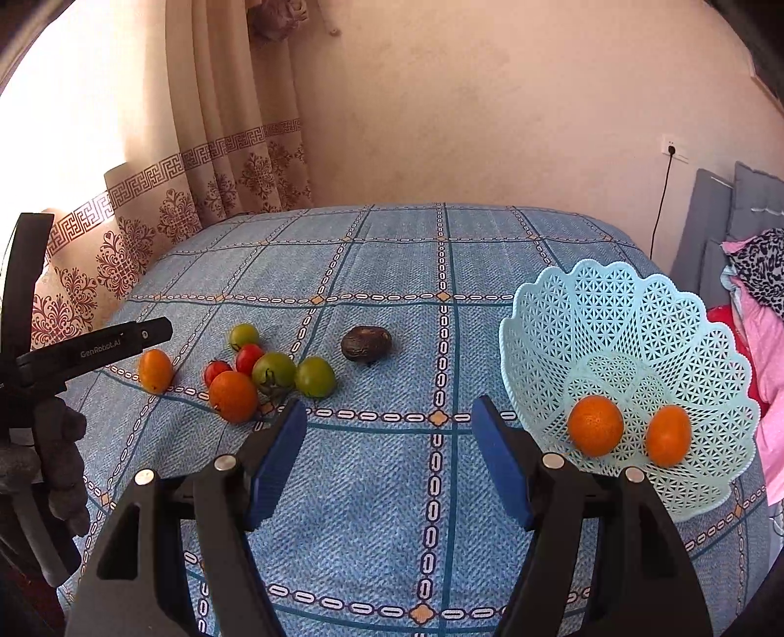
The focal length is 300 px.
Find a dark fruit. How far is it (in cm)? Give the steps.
Position in the image: (366, 343)
Edges: (341, 343), (391, 345)
Apparent size = √((391 − 341)² + (345 − 343)²) = 50 px
True size ≈ 3.8 cm
Depth = focal length × true size / apparent size = 300 × 3.8 / 50 = 22.8 cm
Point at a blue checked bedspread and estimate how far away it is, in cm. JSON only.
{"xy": [390, 534], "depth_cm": 14.0}
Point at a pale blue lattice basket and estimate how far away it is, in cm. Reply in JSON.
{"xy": [597, 328], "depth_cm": 21.7}
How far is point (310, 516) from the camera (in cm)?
14.8
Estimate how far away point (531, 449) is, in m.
0.080
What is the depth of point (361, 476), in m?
0.167
